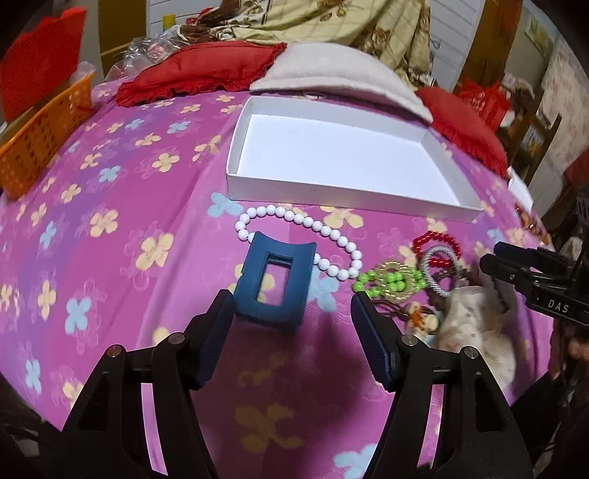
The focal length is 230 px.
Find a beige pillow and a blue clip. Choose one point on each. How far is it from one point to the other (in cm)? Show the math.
Beige pillow: pixel (336, 69), depth ≈ 36.9 cm
Blue clip: pixel (264, 251), depth ≈ 16.3 cm
Difference across the image ≈ 38.4 cm
Depth difference = 36.9 − 16.3 = 20.6 cm
Straight-line distance = √(difference across the image² + depth difference²) = √(38.4² + 20.6²) = 43.6 cm
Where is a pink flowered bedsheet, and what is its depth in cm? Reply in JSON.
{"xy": [123, 243], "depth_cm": 17.2}
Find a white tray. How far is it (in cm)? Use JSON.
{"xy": [305, 152], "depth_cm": 27.9}
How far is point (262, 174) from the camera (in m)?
0.243
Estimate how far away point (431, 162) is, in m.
0.335
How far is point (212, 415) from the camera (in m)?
0.112
